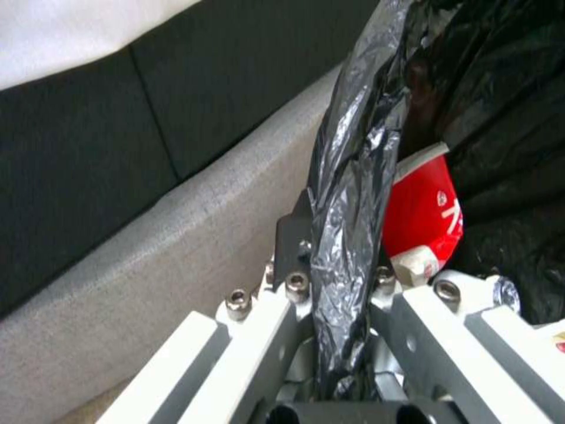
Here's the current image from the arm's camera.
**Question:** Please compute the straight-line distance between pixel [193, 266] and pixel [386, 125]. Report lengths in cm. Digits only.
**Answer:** 26.9

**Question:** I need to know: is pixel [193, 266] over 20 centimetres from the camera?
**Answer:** Yes

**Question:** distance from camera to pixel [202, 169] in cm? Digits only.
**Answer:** 31.8

